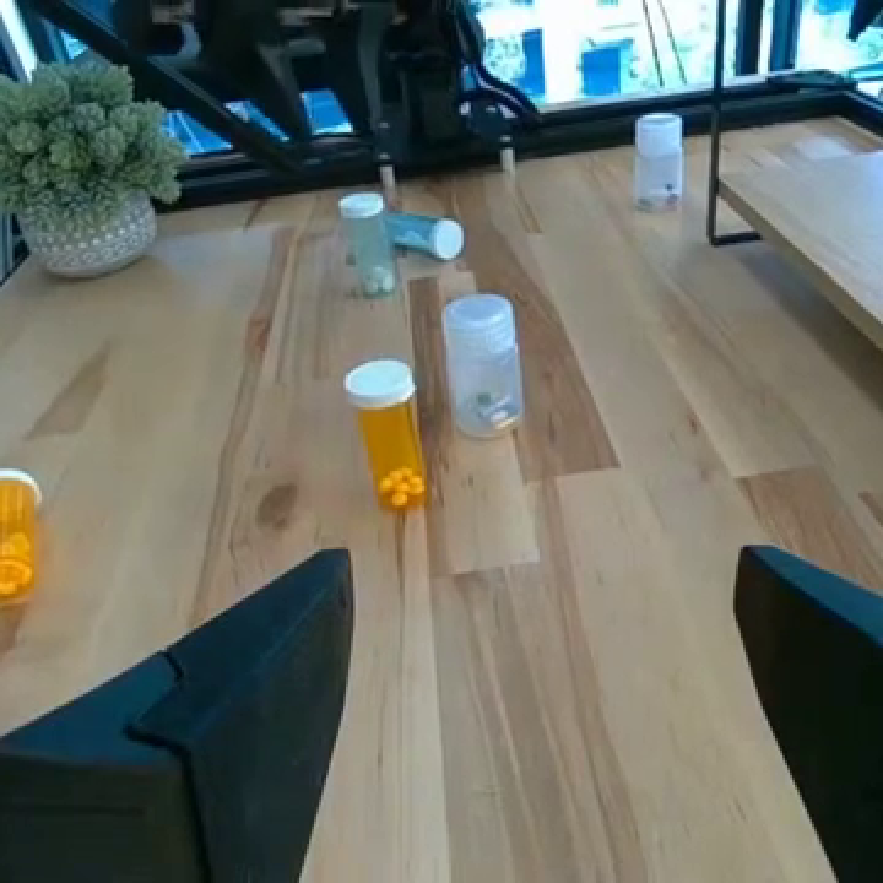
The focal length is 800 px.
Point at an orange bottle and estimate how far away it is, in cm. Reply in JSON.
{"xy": [6, 489], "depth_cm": 35.2}
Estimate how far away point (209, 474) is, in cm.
38.0
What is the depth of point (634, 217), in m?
0.588
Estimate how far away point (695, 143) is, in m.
0.709
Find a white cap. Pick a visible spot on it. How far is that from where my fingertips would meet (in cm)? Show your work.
Where the fingertips would meet: pixel (558, 578), depth ≈ 10.9 cm
White cap: pixel (381, 383), depth ≈ 31.5 cm
Forward = object depth - fingertip depth = 31.5 - 10.9 = 20.6 cm
Right of the fingertips ≈ -5.0 cm
Down from the fingertips ≈ -4.2 cm
Distance = √(forward² + right² + down²) = √(20.6² + (-5.0)² + (-4.2)²) = 21.6 cm
